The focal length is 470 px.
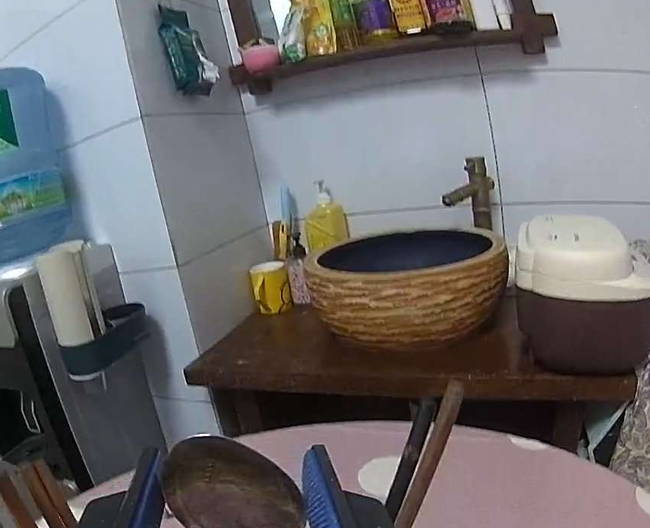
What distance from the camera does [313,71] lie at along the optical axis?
3.543ft

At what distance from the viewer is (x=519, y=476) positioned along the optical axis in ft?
1.42

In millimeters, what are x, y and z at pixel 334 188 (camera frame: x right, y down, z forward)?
(27, -187, 1143)

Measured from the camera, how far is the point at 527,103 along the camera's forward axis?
37.19 inches

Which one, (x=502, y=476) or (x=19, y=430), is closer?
(x=502, y=476)

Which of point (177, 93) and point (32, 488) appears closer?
point (32, 488)

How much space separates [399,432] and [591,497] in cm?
25.6

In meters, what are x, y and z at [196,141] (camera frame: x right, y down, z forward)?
(-0.264, -0.268, 0.953)

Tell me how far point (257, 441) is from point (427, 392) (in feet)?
0.90

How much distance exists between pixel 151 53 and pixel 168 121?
0.495 ft

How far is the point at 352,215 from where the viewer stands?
1147 millimetres

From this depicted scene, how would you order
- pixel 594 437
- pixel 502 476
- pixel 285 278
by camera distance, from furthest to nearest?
1. pixel 285 278
2. pixel 594 437
3. pixel 502 476

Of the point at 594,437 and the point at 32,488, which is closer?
the point at 32,488

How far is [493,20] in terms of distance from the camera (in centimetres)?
84.7

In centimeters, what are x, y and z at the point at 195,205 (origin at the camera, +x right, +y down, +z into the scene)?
(-26.2, -12.5, 93.7)

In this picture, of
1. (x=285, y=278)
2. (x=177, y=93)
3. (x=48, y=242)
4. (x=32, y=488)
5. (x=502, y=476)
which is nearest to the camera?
(x=32, y=488)

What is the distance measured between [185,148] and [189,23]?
33.6 centimetres

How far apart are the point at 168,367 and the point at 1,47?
896 millimetres

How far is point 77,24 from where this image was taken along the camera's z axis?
2.549 ft

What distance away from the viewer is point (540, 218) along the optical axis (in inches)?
29.86

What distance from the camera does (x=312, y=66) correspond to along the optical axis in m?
1.01

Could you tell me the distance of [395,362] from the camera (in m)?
0.74

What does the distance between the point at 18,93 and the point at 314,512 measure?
0.92 metres
